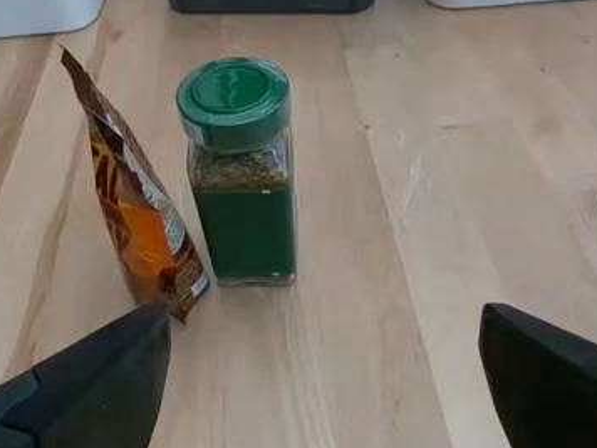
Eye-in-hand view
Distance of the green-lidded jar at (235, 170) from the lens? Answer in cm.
roughly 21.9 cm
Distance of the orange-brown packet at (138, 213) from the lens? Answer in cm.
roughly 21.1 cm
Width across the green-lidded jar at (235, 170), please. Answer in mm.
roughly 43 mm
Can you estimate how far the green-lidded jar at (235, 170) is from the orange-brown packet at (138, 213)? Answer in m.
roughly 0.042 m
